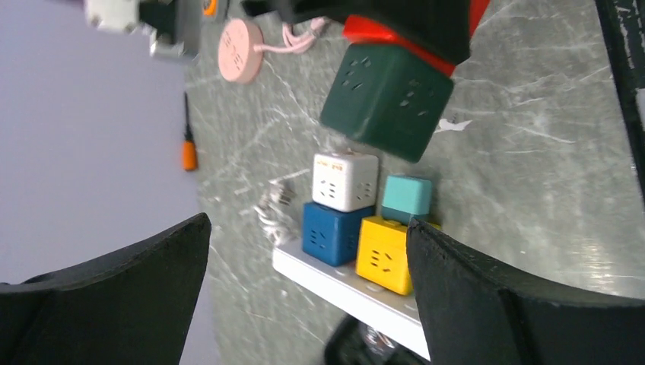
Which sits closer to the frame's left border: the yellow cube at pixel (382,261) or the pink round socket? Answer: the pink round socket
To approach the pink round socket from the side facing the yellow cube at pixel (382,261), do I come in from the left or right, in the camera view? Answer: right
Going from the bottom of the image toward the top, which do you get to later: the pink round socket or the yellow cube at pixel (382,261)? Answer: the pink round socket
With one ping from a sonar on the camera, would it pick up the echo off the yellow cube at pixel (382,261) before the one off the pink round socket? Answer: yes
